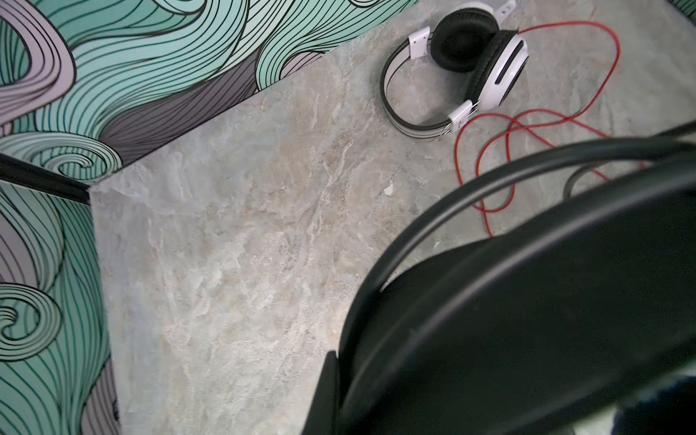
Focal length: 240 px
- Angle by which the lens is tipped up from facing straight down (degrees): 18
